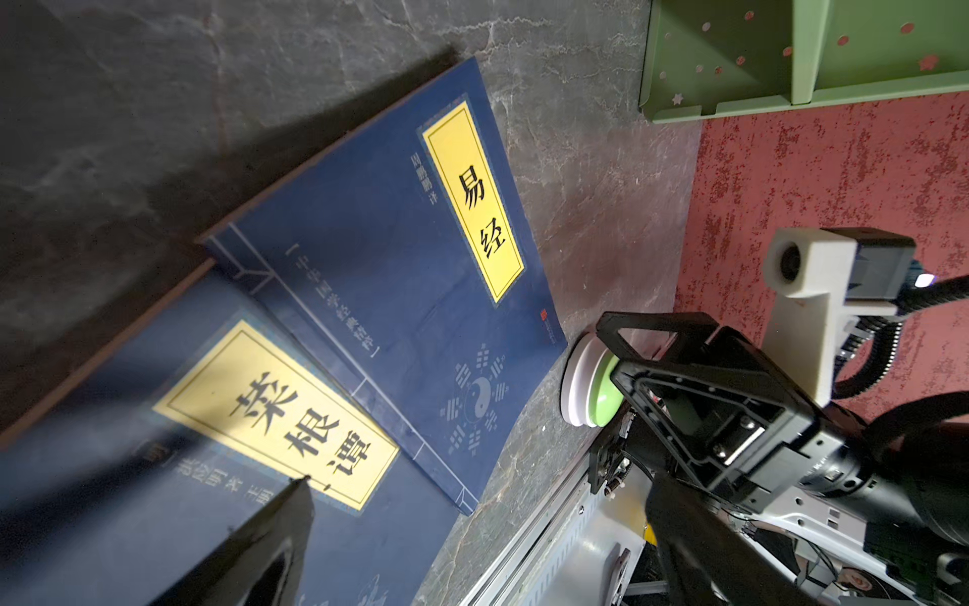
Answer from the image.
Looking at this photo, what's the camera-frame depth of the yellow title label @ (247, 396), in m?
0.110
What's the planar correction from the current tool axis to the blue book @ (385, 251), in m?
left 0.039 and up 0.043
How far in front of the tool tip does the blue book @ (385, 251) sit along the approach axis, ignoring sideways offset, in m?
0.069
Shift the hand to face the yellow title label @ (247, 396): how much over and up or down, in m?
left 0.076 and up 0.012
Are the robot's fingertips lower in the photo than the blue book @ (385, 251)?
yes
